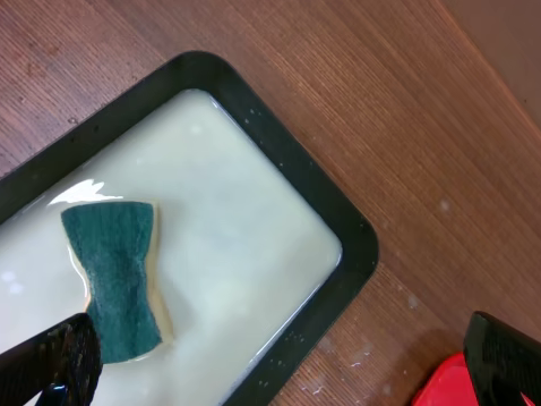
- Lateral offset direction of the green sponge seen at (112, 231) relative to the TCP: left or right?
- left
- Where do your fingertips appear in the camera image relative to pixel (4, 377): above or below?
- above
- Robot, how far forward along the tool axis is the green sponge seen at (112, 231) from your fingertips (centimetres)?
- 10.4 centimetres
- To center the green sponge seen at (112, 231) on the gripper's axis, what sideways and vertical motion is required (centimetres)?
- left: 9.4 centimetres and down: 3.1 centimetres
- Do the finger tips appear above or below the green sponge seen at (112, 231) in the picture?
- below
